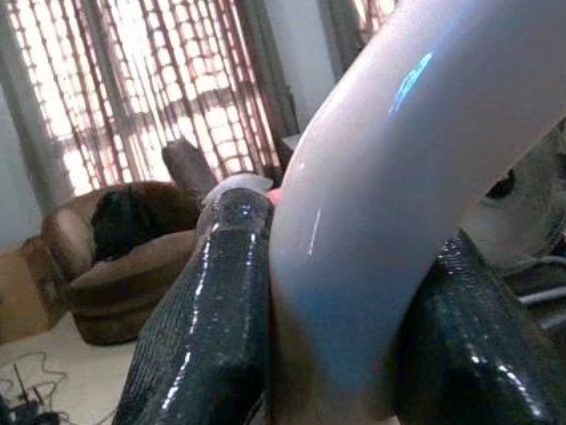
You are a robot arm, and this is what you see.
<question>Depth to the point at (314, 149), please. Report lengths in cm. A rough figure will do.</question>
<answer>7 centimetres</answer>
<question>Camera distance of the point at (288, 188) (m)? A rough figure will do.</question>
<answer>0.07 metres</answer>
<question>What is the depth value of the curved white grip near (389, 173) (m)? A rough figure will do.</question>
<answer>0.06 metres</answer>
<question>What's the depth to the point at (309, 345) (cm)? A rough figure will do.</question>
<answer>7 centimetres</answer>
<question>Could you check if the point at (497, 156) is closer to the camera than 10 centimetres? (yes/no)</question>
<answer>yes</answer>
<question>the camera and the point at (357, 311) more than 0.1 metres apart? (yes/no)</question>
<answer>no</answer>
